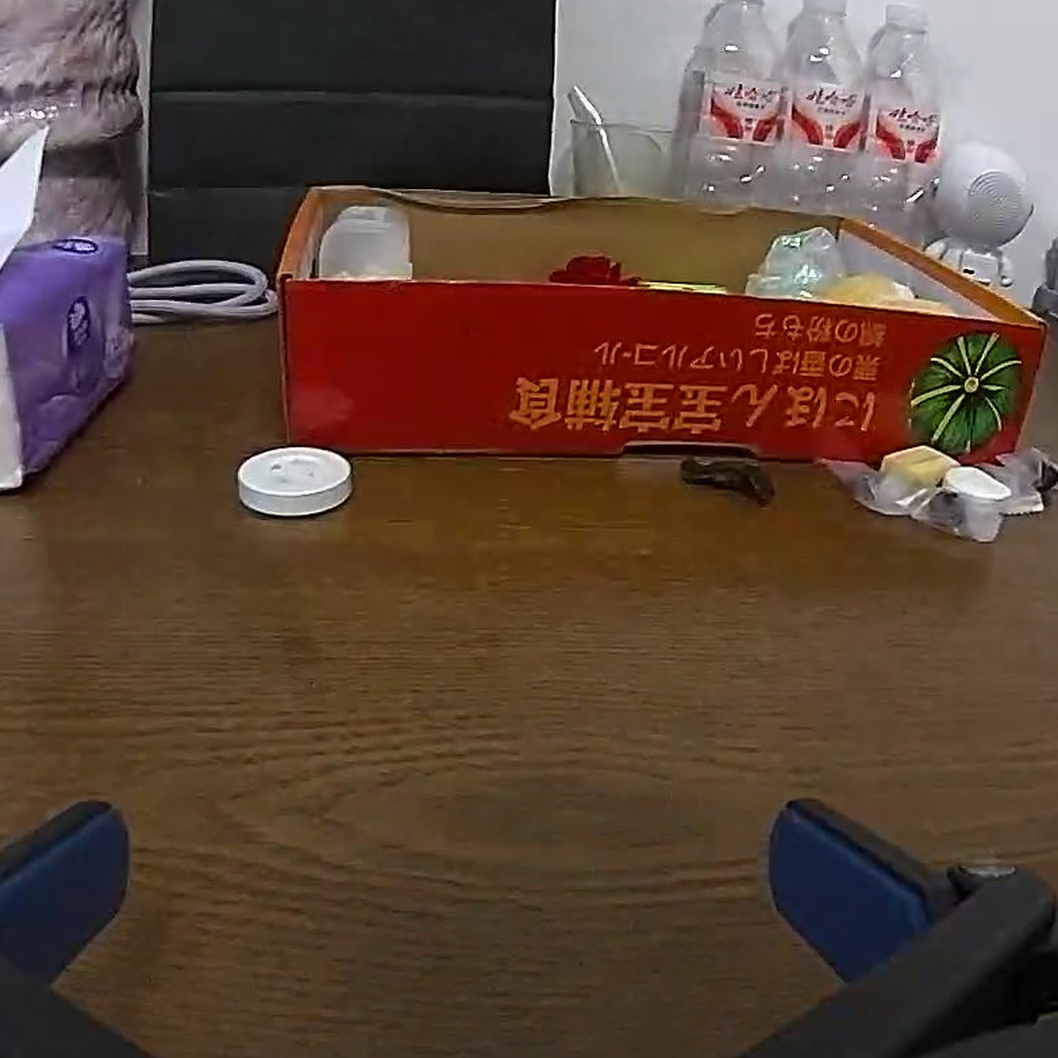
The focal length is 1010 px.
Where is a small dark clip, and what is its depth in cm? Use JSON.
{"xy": [727, 479], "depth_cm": 37.5}
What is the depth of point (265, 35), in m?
0.547
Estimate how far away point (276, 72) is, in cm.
55.7
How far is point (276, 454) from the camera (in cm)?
36.7
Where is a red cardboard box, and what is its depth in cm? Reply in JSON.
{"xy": [592, 384], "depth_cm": 37.7}
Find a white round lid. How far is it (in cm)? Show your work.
Position in the image: (295, 479)
Opposite edges: (237, 487), (351, 479)
Span in pixels = √((351 − 237)² + (487 − 479)²) = 114 px
True span ≈ 4.0 cm
Depth = focal length × true span ÷ span in pixels = 1010 × 4.0 ÷ 114 = 35.4 cm
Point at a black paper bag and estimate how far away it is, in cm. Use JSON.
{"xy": [356, 19], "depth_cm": 54.5}
